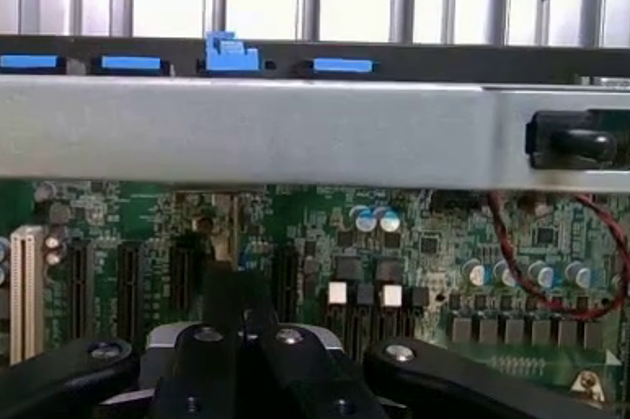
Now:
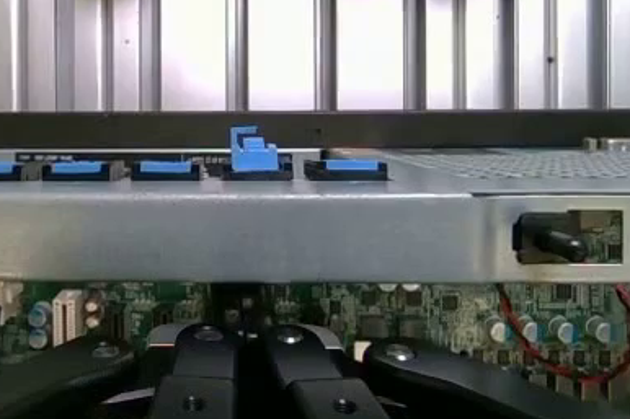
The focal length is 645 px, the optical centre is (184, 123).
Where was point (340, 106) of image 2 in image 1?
[322, 38]
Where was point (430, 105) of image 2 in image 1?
[416, 40]
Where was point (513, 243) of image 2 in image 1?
[526, 144]
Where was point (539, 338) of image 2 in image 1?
[518, 283]
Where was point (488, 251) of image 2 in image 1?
[498, 152]
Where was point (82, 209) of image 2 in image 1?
[29, 93]
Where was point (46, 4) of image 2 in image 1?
out of view
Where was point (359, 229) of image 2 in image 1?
[353, 123]
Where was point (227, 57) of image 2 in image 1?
out of view
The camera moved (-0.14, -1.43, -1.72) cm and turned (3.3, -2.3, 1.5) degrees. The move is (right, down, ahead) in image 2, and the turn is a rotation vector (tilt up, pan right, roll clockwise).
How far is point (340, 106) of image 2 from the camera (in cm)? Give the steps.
Same point in image 1: (322, 38)
Lens distortion: small
Without the rotation = (322, 38) rotated by (-3.3, 2.3, -1.5) degrees = (347, 71)
Parallax in y = 71 − 106 = -35 px
Pixels from centre = 71 − 123 = -52 px
Depth = (focal length × move down − pixels from centre × move ahead) / parallax = (645 × (-1.43) − (-52) × (-1.72)) / (-35) = (-922.35 − 89.44) / (-35) = -1011.79 / (-35) = 28.9 cm
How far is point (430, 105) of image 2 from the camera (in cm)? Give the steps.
Same point in image 1: (416, 40)
Lens distortion: small
Without the rotation = (416, 40) rotated by (-3.3, 2.3, -1.5) degrees = (442, 70)
Parallax in y = 70 − 105 = -35 px
Pixels from centre = 70 − 123 = -53 px
Depth = (focal length × move down − pixels from centre × move ahead) / parallax = (645 × (-1.43) − (-53) × (-1.72)) / (-35) = (-922.35 − 91.16) / (-35) = -1013.51 / (-35) = 29.0 cm
